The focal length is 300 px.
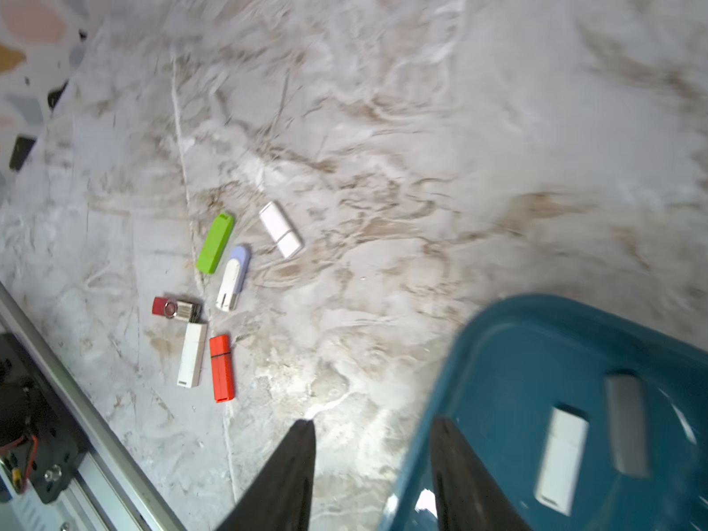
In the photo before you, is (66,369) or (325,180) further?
(66,369)

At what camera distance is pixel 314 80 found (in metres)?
0.301

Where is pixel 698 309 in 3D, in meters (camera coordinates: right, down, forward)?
(0.221, 0.026, 0.175)

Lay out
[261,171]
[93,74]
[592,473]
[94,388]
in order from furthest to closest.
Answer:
[93,74], [94,388], [261,171], [592,473]

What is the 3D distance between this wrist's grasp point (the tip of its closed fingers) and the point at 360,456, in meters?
0.167

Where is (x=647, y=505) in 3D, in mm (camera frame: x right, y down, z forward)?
(178, 136, 169)

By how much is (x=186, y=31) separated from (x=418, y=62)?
298mm

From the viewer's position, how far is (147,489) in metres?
0.301

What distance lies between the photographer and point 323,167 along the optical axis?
284 mm

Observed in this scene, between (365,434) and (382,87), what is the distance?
28.2cm

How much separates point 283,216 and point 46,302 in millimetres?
336

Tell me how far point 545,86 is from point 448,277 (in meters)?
0.161

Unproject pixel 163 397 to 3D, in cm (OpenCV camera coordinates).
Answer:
(-18.8, 12.2, 31.0)

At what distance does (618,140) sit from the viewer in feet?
0.665

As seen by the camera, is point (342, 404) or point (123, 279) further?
point (123, 279)

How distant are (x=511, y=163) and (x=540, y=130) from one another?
3.1 centimetres

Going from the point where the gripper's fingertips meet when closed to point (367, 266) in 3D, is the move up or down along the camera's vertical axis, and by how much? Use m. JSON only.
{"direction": "up", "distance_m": 0.050}

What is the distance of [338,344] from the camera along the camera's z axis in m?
0.255

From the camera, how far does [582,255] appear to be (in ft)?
0.660

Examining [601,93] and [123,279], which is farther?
[123,279]

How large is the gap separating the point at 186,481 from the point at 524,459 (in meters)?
0.292

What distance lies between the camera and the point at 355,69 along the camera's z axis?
0.287 m

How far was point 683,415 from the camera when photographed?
167 millimetres

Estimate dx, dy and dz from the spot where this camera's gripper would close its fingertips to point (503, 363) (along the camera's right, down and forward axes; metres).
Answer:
(0.099, 0.015, 0.110)

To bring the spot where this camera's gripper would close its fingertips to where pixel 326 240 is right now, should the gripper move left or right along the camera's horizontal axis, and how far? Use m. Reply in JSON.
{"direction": "left", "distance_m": 0.031}

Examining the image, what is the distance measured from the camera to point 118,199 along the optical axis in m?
0.374

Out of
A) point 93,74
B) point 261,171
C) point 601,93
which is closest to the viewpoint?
point 601,93
